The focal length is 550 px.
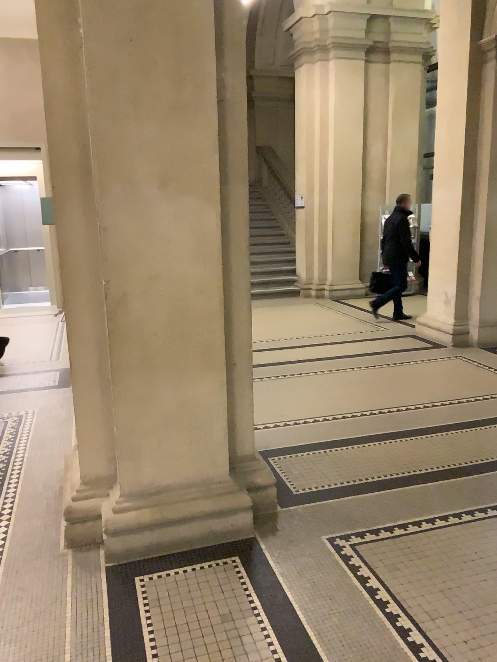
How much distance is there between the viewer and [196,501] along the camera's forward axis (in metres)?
2.65

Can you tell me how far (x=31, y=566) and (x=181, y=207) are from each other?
5.82 ft

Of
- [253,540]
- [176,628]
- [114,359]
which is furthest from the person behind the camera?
[253,540]

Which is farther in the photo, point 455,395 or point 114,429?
point 455,395

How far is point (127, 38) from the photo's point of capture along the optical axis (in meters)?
2.23

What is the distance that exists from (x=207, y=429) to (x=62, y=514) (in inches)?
34.8

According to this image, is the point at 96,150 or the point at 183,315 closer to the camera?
the point at 96,150

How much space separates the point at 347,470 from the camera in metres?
3.37

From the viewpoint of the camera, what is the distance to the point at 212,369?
8.66 ft

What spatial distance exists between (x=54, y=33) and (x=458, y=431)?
3447 mm

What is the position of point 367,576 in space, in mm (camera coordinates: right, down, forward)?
(521, 1098, 2387)

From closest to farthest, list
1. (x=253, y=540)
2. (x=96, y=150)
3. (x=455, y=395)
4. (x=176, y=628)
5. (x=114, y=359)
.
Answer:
(x=176, y=628)
(x=96, y=150)
(x=114, y=359)
(x=253, y=540)
(x=455, y=395)

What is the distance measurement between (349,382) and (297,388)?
49cm

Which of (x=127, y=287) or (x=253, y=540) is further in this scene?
(x=253, y=540)

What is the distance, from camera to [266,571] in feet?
7.99

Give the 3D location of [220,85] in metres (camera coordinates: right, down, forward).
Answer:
(-0.13, -1.11, 2.56)

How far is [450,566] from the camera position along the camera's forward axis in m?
2.44

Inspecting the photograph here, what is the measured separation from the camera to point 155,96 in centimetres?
230

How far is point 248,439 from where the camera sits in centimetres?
292

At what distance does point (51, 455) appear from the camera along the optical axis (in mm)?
3607

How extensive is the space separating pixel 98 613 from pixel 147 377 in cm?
98

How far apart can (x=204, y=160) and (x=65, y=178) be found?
24.7 inches

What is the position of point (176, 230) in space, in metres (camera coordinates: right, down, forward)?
(-0.32, -0.42, 2.45)
